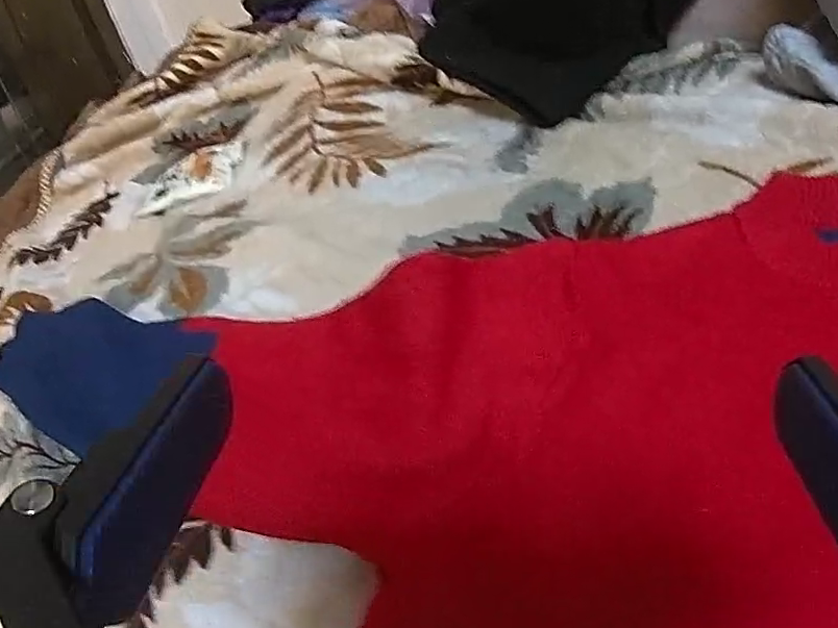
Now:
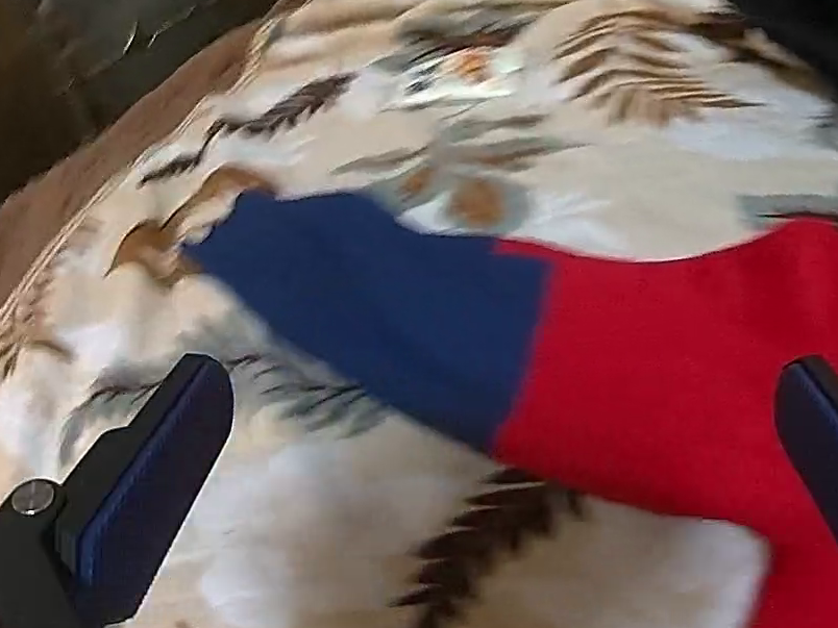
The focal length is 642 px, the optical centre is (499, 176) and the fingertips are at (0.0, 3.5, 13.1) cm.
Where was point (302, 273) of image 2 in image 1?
[56, 374]
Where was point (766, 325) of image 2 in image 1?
[383, 363]
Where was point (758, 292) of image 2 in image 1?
[378, 332]
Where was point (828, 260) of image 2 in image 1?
[436, 291]
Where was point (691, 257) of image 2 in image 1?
[332, 309]
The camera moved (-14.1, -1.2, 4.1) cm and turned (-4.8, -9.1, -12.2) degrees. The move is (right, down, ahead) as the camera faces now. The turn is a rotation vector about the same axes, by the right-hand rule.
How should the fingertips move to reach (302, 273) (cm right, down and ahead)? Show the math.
Same point in image 1: (56, 374)
Lens distortion: too large to triangulate
Depth by eye ~ 33.6 cm
Right of the camera ~ -10.8 cm
Down from the camera ~ 5.3 cm
From the fingertips = (right, down, depth) - fingertips = (-10.8, 5.3, 33.6) - (0.0, 3.5, 13.1) = (-10.8, 1.8, 20.5) cm
Between the fingers? no
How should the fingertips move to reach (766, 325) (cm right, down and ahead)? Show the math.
Same point in image 1: (383, 363)
Lens distortion: too large to triangulate
Depth by eye ~ 26.4 cm
Right of the camera ~ 11.9 cm
Down from the camera ~ 6.7 cm
From the fingertips = (right, down, depth) - fingertips = (11.9, 6.7, 26.4) - (0.0, 3.5, 13.1) = (11.9, 3.2, 13.3) cm
Between the fingers? no
